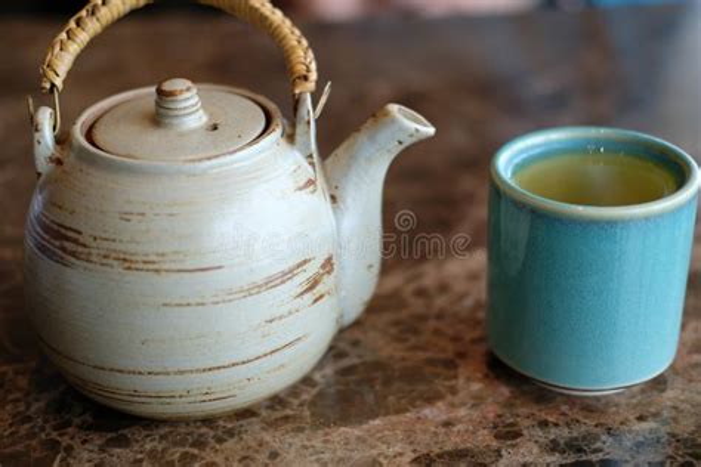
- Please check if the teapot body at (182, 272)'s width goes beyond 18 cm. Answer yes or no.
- no
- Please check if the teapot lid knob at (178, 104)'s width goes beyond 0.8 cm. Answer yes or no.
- yes
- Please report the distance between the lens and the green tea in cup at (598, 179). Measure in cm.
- 62.1 cm
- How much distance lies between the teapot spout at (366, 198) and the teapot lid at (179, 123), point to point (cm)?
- 8.4 cm
